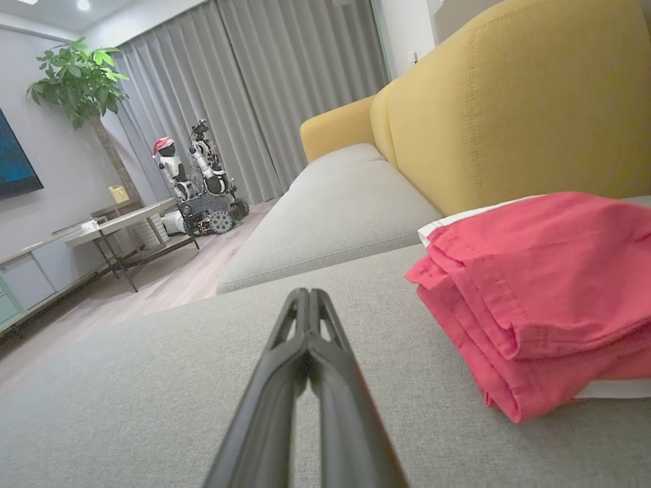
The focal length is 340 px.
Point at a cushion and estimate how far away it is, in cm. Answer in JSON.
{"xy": [348, 215], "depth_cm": 86.2}
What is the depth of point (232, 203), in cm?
323.9
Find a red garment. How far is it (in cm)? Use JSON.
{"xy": [577, 295], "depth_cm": 19.8}
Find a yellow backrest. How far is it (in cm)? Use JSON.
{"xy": [517, 112], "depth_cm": 53.6}
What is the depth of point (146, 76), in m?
3.507
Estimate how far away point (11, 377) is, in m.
1.576
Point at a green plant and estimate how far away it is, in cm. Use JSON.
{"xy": [79, 89], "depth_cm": 287.3}
